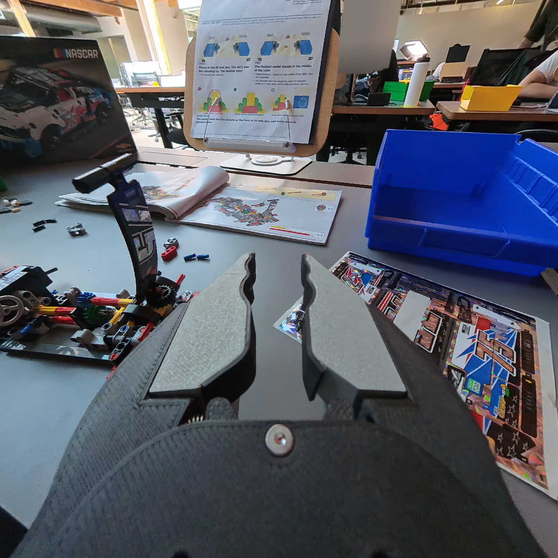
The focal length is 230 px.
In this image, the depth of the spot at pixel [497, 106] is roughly 1234 millimeters.
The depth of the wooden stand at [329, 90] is 470 millimeters.
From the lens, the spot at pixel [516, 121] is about 1246 millimeters away.
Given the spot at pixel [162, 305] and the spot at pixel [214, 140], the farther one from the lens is the spot at pixel [214, 140].
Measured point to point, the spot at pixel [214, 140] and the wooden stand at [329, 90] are 259 millimeters apart.
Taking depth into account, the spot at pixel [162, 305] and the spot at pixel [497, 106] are 1873 millimeters apart.
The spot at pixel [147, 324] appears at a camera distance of 199 millimeters.
